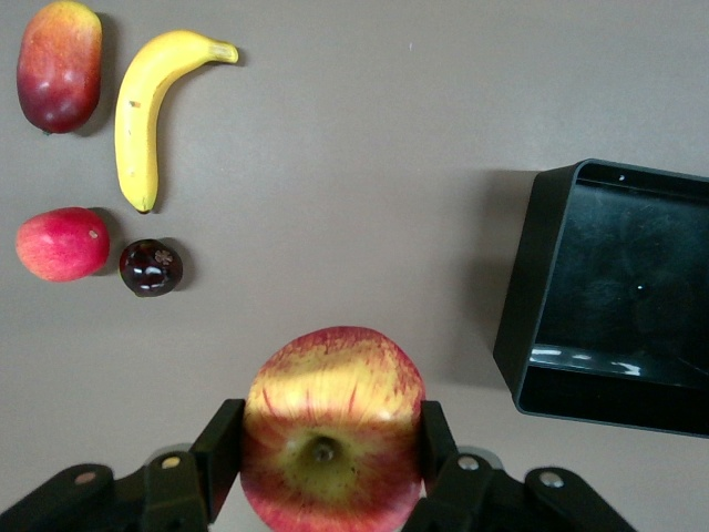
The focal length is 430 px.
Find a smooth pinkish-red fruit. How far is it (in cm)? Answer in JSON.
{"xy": [62, 244], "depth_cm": 40.9}
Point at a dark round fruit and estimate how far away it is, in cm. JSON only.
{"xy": [149, 265], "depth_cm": 43.0}
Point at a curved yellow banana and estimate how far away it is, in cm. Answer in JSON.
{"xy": [173, 54], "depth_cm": 40.1}
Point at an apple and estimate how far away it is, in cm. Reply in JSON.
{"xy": [330, 464], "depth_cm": 13.6}
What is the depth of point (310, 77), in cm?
43.7
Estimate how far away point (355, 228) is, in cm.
47.2
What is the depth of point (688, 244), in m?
0.477
